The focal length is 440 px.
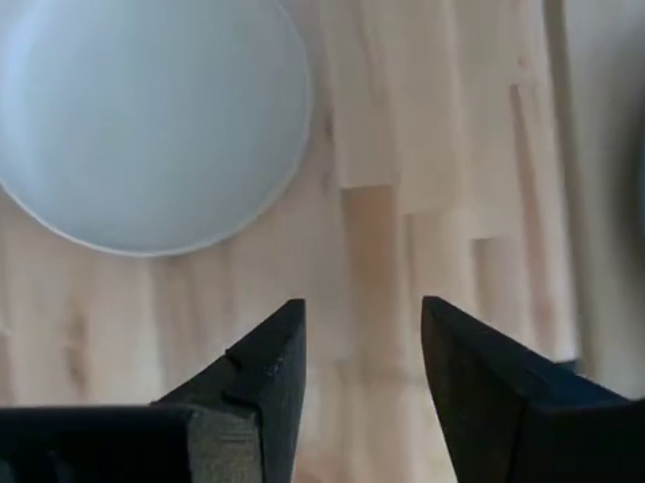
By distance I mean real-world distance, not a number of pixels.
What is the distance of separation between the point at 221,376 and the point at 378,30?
0.306 metres

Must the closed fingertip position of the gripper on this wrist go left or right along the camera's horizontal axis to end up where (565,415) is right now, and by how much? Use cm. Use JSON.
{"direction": "right", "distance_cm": 1.9}

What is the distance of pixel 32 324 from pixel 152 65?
0.188m

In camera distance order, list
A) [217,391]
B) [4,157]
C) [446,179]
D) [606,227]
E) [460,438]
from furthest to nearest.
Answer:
[446,179] → [4,157] → [606,227] → [460,438] → [217,391]

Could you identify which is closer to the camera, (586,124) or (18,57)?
(586,124)

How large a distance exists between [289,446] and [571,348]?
0.314 metres

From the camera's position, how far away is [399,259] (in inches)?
12.24

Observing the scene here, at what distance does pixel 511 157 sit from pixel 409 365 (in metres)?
0.171

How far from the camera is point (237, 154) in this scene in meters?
0.299

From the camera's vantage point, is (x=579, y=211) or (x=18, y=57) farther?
(x=18, y=57)

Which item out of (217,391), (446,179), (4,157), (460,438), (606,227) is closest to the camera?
(217,391)

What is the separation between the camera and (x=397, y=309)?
310 millimetres

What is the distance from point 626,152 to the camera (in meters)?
0.169

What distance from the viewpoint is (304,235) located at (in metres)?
0.303

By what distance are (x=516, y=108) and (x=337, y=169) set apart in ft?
0.472

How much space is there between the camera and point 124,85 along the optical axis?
0.291 metres

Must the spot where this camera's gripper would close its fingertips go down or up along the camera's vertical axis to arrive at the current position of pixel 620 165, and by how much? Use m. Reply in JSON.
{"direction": "up", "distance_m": 0.048}

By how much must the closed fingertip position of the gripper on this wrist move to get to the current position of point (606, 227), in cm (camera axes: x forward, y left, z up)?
(5.8, -9.9, 2.4)

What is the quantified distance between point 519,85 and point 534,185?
0.076 m

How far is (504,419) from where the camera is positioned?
0.066m

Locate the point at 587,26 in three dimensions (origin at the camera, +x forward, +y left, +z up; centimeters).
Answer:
(16.9, -10.4, 8.5)

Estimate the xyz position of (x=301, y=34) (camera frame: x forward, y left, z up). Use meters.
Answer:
(0.306, 0.015, 0.146)

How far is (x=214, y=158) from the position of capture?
0.297 m

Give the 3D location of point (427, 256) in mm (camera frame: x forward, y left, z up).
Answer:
(313, -76, -11)

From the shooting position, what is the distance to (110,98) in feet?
0.950

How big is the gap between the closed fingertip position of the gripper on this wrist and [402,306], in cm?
20.8

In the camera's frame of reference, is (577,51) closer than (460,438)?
No
